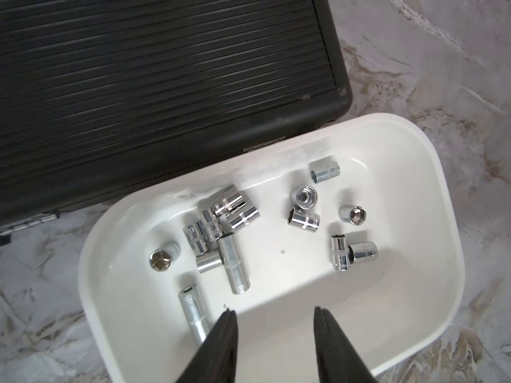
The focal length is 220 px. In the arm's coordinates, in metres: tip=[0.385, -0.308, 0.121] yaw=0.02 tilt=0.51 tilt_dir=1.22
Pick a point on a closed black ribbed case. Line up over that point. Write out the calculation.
Closed black ribbed case: pixel (140, 83)
Going straight down, the gripper lands at: (254, 259)
Error right in the picture ~ -0.071 m
Error up in the picture ~ 0.113 m
Picture right, in the arm's axes = (cos(yaw), sin(yaw)) = (cos(0.02), sin(0.02)) = (1.000, 0.020)
Picture up, in the arm's axes = (-sin(yaw), cos(yaw)) = (-0.020, 1.000)
Move = error right * picture right + error up * picture up = -0.071 * (1.000, 0.020) + 0.113 * (-0.020, 1.000) = (-0.073, 0.112) m
New position = tip + move = (0.385, -0.308) + (-0.073, 0.112) = (0.312, -0.196) m
Distance to move = sqrt((-0.073)**2 + 0.112**2) = 0.134 m
Lined up to begin with (within 0.02 m)? 0.134 >= 0.02, so no
